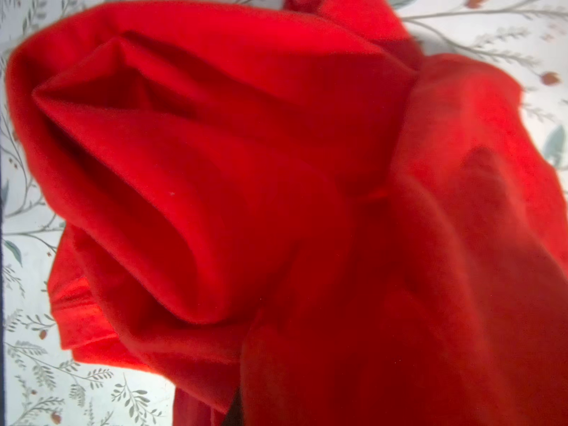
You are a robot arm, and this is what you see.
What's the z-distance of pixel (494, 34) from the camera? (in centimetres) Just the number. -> 14.8
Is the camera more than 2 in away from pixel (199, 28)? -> Yep.
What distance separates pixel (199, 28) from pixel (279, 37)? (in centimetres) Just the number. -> 3.7
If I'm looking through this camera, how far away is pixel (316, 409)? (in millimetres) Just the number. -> 61
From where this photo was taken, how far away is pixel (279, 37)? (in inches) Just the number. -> 4.4
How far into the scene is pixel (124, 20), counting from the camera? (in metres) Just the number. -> 0.105
